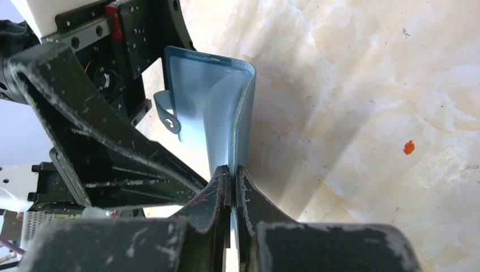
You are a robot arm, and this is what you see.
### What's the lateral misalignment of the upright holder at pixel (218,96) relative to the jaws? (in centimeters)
left: 1.3 cm

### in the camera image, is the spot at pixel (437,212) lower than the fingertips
yes

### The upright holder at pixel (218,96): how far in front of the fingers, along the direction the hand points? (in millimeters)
69 mm

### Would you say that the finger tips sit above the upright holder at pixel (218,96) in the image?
no

